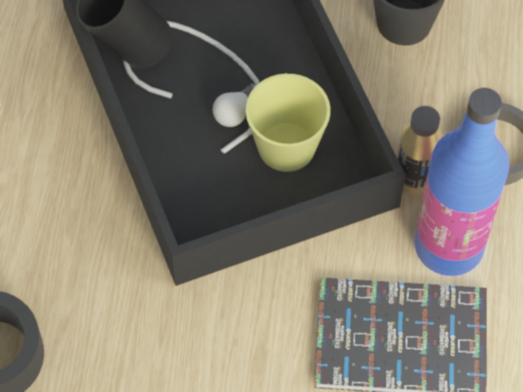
* **camera depth of the bottle located at (418, 147):** 5.5 ft
* **depth at the cup located at (287, 120):** 5.9 ft
* **the spot at pixel (381, 386) to the bulb located at (232, 107) straight line:** 1.2 ft
